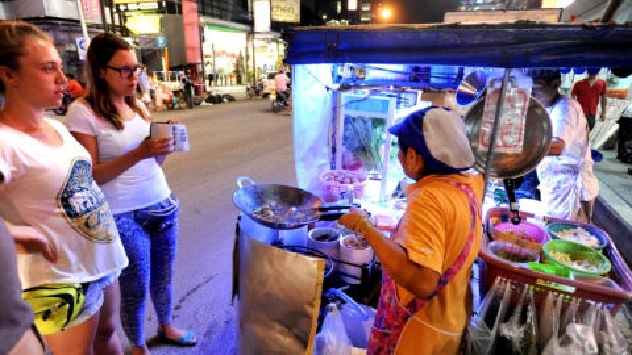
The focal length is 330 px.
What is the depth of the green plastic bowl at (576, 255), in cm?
181.4
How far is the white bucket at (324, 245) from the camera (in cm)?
246.3
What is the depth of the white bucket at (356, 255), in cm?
237.3
